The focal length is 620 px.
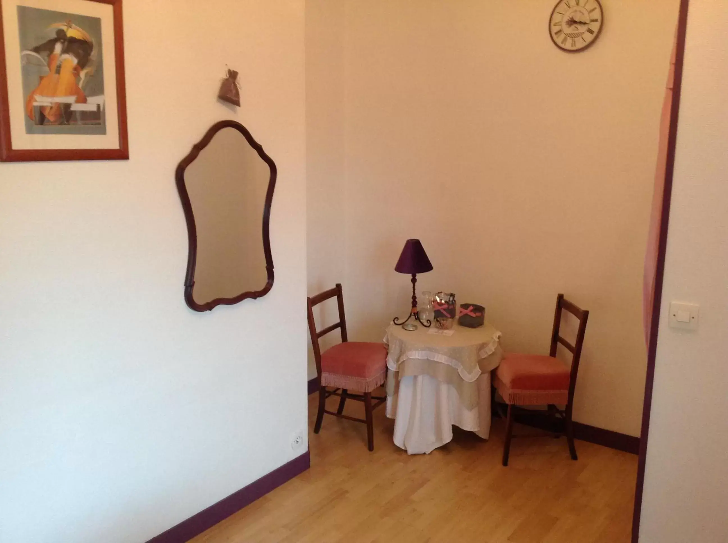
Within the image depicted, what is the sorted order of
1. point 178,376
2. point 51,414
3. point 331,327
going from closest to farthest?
point 51,414 → point 178,376 → point 331,327

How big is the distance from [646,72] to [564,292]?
120 cm

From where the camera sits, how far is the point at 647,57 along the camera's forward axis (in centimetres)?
305

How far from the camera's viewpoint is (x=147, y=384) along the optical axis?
2326 mm

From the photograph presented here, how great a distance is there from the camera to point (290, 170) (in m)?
2.85

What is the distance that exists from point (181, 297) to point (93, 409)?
1.67 feet

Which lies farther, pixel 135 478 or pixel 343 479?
pixel 343 479

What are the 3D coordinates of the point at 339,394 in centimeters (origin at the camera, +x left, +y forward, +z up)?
(15, 365, -72)

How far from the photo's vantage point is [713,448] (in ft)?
6.90

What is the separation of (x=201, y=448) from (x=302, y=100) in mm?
1602

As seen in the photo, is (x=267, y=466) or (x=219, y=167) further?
(x=267, y=466)

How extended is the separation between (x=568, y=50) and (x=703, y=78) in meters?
1.39

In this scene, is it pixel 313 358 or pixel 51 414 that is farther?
pixel 313 358

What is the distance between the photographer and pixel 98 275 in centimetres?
212

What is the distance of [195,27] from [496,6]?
1870mm

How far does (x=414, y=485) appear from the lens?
9.95 feet

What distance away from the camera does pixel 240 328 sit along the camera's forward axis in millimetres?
2697

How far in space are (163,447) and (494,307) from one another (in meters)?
2.11

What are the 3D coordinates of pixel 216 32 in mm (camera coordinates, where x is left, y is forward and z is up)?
(577, 2428, 934)

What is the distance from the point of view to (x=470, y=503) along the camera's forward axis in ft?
9.45

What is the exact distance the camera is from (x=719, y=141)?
6.49ft

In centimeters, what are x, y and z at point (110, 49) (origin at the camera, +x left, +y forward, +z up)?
(84, 205, 73)

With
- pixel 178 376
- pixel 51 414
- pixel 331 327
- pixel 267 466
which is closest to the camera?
pixel 51 414
